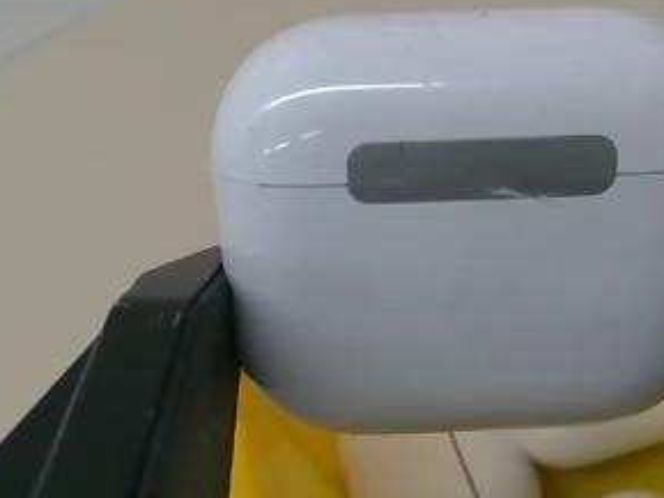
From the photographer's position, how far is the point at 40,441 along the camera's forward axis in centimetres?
6.7

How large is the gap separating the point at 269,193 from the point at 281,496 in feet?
0.38

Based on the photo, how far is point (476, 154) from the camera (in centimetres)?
8.1

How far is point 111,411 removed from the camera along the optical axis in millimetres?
67

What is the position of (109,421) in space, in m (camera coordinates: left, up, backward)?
(0.016, -0.012, -0.067)

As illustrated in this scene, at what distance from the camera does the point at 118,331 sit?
3.04 inches

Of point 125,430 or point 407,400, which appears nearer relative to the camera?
point 125,430

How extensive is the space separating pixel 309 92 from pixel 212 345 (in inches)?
0.97

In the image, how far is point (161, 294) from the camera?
84 mm

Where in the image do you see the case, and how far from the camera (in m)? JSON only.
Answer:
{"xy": [469, 209], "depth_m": 0.082}

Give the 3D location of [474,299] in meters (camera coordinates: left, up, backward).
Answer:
(-0.013, -0.005, -0.085)

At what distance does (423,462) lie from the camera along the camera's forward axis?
206 millimetres

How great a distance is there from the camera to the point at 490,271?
3.30 inches

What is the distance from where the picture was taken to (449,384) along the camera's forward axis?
0.09 meters

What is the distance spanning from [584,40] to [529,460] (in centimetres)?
13.3
